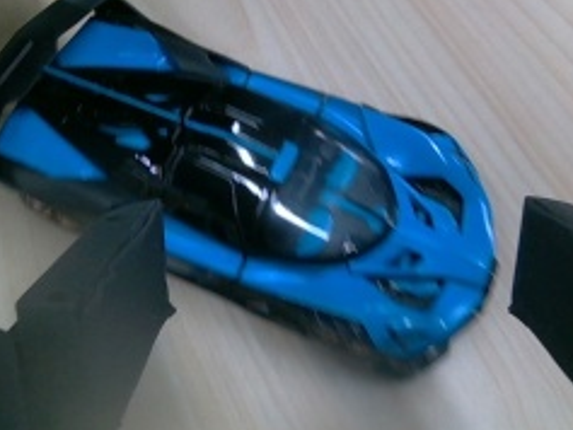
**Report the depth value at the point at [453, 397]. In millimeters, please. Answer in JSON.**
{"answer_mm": 144}

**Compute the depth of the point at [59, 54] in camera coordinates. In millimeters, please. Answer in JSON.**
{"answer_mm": 151}

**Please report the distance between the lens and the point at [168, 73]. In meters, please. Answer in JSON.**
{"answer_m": 0.150}

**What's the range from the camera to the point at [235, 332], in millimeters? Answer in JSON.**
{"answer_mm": 151}

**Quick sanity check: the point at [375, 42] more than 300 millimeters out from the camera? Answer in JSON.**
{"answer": false}

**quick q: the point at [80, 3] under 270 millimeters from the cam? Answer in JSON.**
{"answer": true}

